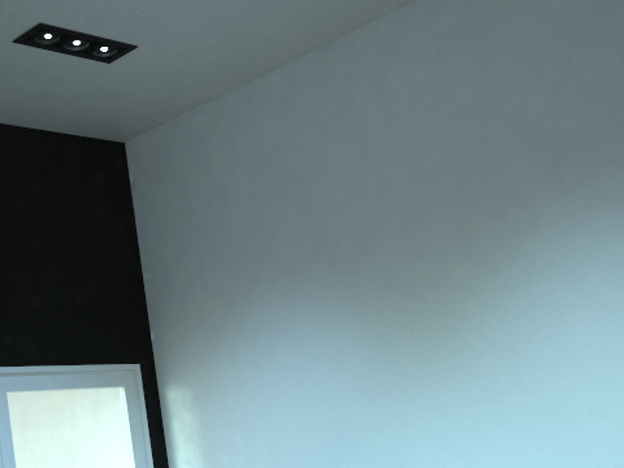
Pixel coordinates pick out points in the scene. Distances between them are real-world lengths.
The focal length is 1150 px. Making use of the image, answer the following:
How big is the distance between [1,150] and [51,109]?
0.41m

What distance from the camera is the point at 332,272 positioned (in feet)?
22.2

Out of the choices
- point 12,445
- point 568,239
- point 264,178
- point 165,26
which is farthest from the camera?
point 264,178

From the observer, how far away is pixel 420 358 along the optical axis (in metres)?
6.30

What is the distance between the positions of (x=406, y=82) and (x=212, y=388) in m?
2.31

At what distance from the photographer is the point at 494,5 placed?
617cm

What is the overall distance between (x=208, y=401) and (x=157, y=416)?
47cm

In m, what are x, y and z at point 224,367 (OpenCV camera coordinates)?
(-0.56, 0.85, 7.30)

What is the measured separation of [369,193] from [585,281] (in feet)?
4.74

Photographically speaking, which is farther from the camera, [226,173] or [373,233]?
[226,173]

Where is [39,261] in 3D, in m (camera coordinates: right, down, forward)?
(-1.72, 0.17, 7.25)

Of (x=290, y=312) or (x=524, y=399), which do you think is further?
(x=290, y=312)

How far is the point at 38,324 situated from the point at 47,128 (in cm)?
131

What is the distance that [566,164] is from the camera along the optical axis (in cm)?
582

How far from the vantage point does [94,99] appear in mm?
7180

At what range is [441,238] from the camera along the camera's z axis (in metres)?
6.27

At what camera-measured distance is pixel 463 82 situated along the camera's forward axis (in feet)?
20.5

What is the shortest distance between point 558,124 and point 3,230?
11.1 feet

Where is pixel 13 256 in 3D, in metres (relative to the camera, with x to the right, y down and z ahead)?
(-1.85, 0.14, 7.12)

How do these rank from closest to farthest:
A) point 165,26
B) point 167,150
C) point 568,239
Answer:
point 568,239, point 165,26, point 167,150

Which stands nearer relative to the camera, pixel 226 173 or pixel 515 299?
pixel 515 299

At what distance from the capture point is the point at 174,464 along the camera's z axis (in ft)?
24.8

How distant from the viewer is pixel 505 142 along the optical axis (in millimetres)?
6063
